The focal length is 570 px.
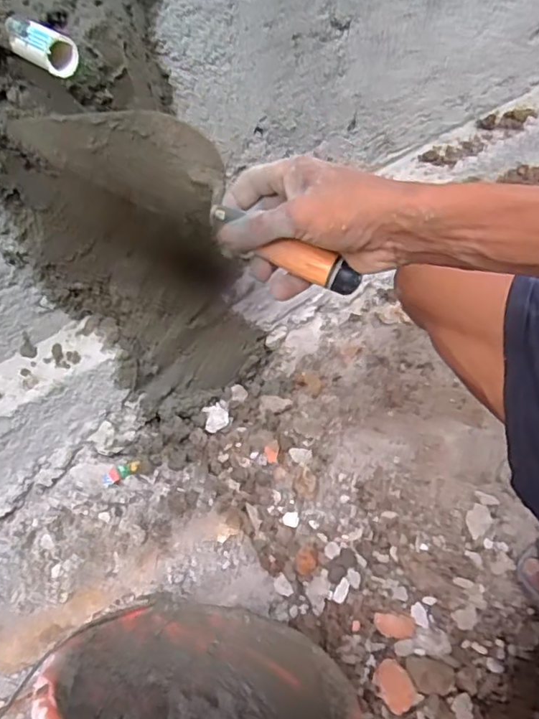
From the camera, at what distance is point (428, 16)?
0.71 m

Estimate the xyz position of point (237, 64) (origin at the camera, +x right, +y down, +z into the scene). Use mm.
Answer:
(-33, -301, 591)

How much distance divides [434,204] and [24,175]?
376 millimetres

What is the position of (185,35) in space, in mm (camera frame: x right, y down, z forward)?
(-78, -303, 544)

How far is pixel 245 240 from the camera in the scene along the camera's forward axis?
1.317ft

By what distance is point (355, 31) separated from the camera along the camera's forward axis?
653 millimetres

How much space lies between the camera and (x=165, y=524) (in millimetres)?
686

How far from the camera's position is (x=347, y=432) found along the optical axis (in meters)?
0.78

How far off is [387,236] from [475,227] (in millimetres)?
55

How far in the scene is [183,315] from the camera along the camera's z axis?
680 mm

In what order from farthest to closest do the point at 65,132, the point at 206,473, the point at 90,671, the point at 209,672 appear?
the point at 206,473 > the point at 209,672 > the point at 90,671 > the point at 65,132

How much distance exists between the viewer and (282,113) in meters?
0.66

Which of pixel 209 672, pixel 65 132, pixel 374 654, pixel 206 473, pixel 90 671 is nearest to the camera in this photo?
pixel 65 132

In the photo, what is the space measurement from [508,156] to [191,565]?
2.508 feet

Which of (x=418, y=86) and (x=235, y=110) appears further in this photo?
(x=418, y=86)

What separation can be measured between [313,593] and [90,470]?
1.001ft

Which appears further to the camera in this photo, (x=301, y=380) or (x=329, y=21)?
(x=301, y=380)

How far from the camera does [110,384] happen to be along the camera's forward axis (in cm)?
68.1

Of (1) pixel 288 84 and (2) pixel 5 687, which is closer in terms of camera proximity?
(2) pixel 5 687

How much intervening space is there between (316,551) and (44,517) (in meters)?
0.32

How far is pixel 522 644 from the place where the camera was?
616 millimetres

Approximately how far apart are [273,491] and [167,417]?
0.17 meters

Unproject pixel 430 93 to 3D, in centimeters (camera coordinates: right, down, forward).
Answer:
(22.4, -36.9, 79.6)
